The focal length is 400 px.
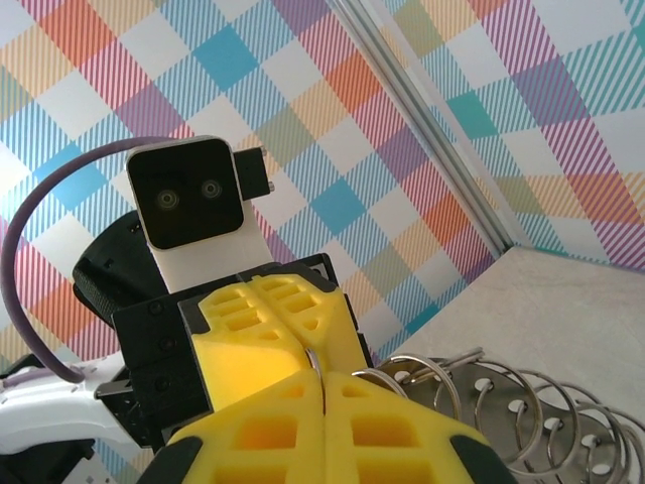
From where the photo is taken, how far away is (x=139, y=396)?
15.9 centimetres

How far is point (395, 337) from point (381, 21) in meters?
0.639

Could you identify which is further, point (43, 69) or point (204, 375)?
point (43, 69)

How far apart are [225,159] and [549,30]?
0.482 metres

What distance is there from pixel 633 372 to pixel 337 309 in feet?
1.729

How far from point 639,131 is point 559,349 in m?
0.302

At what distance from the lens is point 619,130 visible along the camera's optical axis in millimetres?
476

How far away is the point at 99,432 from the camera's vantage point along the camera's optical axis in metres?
0.298

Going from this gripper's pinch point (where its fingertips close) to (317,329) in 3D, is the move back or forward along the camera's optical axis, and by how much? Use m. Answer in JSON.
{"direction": "forward", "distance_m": 0.018}

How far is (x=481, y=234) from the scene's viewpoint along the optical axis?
890mm

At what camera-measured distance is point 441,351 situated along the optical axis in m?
0.718

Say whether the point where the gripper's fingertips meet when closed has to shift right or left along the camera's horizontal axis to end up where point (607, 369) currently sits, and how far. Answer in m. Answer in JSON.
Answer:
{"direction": "right", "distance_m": 0.362}

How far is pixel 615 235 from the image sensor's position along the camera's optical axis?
0.599 meters

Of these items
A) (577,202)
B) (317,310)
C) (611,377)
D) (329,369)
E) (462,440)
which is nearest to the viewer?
(462,440)

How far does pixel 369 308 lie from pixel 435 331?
147 mm

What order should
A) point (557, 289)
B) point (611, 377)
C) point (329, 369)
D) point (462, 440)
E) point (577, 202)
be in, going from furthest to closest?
point (557, 289), point (577, 202), point (611, 377), point (329, 369), point (462, 440)

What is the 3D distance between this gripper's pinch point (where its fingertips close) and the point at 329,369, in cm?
0.9

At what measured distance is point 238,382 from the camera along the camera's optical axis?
0.106m

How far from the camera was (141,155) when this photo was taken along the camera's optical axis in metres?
0.157

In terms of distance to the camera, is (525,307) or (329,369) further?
(525,307)

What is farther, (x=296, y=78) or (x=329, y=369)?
(x=296, y=78)

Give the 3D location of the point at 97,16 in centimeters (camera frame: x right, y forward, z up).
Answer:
(-37.7, 67.1, 38.8)

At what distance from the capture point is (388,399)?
0.075 m

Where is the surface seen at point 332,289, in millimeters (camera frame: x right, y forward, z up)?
(5, 138, -16)

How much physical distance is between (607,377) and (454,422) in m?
0.553

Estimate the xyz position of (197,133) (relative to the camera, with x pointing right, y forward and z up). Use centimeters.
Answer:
(-22.3, 73.0, 20.3)

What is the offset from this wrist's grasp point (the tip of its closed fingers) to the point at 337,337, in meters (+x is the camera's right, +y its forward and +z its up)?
(0.004, 0.021, 0.008)
